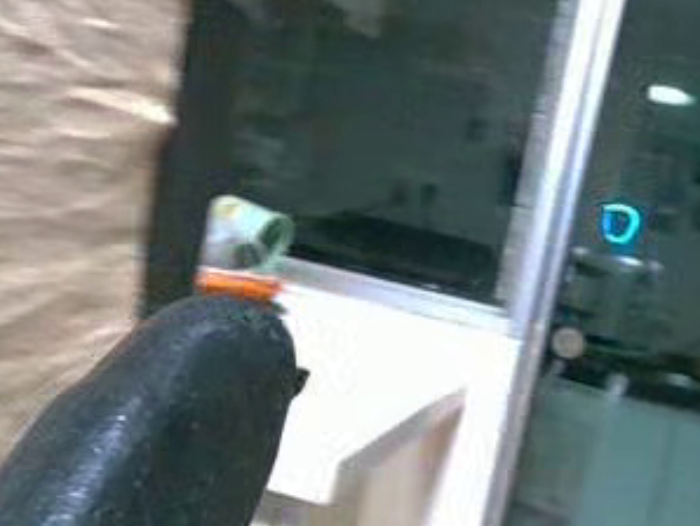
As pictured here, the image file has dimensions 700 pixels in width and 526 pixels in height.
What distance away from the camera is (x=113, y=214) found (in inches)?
18.83

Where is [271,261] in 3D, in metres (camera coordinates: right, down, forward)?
(-0.090, -0.001, 1.157)

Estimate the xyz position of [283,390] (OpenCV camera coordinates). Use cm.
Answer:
(-0.7, 1.3, 9.9)

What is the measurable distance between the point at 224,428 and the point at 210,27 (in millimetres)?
475

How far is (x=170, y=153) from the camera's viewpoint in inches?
20.37

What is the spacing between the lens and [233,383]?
8.7cm

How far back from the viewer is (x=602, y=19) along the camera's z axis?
118.2 cm

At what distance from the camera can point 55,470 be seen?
0.068 meters

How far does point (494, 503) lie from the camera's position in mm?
1188

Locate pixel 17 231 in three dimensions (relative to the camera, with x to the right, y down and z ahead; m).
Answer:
(-0.133, -0.013, 0.415)

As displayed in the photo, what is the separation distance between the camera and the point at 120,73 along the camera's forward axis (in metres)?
0.463

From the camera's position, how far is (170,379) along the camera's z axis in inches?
3.13

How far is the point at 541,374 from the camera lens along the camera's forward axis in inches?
49.73
